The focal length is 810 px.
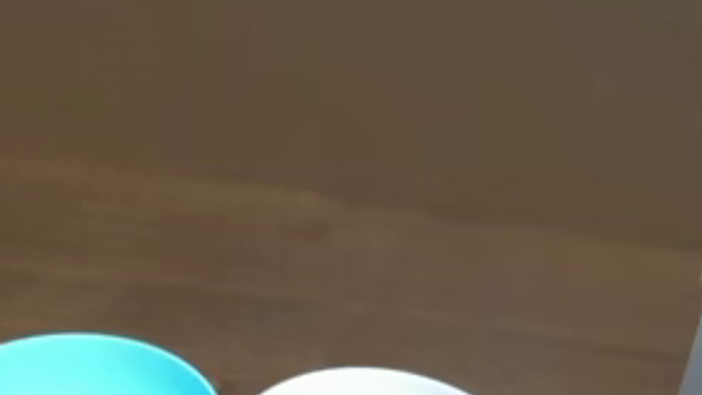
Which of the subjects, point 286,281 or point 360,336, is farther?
point 286,281

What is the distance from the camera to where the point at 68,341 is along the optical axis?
1.121 feet

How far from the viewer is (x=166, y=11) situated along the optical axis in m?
0.583

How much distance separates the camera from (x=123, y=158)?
62.8 cm

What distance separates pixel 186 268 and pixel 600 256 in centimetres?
29.1

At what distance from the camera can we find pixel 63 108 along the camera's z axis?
617 millimetres

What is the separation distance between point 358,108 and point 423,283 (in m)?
0.149

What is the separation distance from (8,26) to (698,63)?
48.3 centimetres

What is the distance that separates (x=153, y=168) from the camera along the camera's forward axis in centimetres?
62.8

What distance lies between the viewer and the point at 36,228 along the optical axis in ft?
1.713

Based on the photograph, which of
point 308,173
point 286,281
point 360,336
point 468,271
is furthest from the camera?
point 308,173

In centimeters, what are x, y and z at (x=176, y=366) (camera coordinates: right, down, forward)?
(-7.3, 7.0, 33.1)

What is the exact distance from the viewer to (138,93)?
0.608 meters

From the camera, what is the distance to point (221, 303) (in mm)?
463

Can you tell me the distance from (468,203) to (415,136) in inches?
2.59

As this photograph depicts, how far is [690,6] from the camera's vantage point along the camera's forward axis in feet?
1.811

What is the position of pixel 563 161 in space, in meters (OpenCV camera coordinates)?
(0.152, -0.025, 0.599)

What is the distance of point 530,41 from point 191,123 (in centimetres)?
24.9

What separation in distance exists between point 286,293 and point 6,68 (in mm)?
295

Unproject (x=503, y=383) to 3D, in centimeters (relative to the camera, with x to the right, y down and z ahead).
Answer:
(8.0, 9.8, 42.2)

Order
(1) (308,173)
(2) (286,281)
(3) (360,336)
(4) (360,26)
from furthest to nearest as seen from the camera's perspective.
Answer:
(1) (308,173), (4) (360,26), (2) (286,281), (3) (360,336)

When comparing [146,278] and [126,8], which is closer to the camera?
[146,278]

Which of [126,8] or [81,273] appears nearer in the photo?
[81,273]
